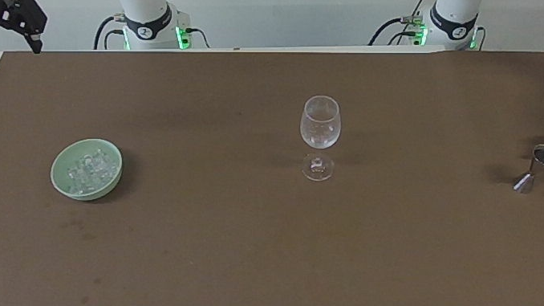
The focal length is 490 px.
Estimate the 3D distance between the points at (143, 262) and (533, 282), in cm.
72.2
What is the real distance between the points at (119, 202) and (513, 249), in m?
0.778
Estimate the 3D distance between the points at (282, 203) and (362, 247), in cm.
18.0
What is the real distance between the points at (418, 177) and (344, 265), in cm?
25.5
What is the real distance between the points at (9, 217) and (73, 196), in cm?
13.5
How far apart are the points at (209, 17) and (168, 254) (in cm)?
123.5
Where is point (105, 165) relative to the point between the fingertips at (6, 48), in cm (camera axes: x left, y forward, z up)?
-3.5, 27.5, -18.3
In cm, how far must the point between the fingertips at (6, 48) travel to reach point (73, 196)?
33.5
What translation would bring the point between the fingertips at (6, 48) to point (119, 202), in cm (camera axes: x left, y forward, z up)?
-6.8, 26.2, -25.7
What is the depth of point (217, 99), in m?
1.151
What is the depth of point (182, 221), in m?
0.967
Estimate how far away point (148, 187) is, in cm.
101.1
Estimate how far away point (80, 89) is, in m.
1.162
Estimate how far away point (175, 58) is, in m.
1.233
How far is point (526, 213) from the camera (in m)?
0.988
